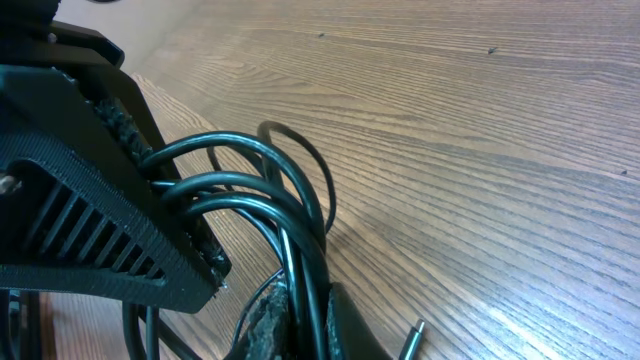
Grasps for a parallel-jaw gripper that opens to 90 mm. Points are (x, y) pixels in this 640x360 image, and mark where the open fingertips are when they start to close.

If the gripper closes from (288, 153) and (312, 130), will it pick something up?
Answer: Yes

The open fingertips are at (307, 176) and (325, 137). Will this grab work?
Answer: Yes

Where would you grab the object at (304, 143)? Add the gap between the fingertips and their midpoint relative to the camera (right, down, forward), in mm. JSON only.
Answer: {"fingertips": [[298, 156], [317, 139]], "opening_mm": 30, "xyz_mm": [-10, -34, 373]}

